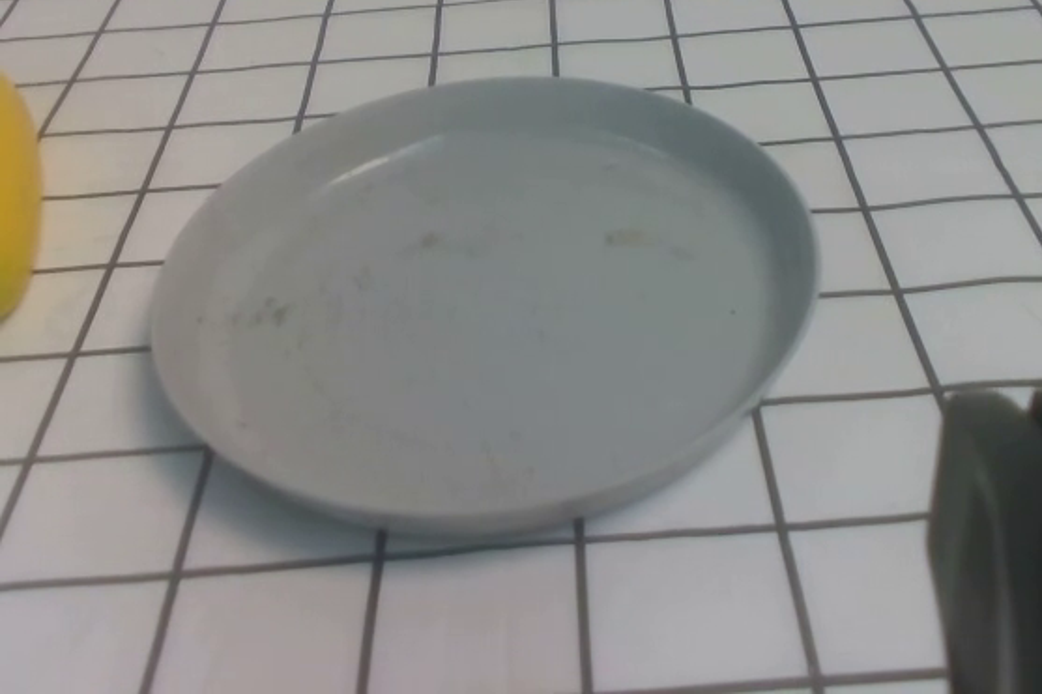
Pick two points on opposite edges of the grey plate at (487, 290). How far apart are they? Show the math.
Actual size ≈ 18.5 cm
Edge pixels: (150, 335), (816, 280)
Apparent size = sqrt((816 - 150)^2 + (335 - 280)^2) = 668 px
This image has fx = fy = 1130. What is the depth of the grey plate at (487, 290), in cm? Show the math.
Depth = focal length * actual size / apparent size = 1130 * 18.5 / 668 = 31.3 cm
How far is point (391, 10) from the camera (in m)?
0.484
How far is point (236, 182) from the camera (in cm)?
36.0
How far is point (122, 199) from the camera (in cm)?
38.8
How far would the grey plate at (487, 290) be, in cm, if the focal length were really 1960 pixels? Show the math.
Depth = focal length * actual size / apparent size = 1960 * 18.5 / 668 = 54.3 cm
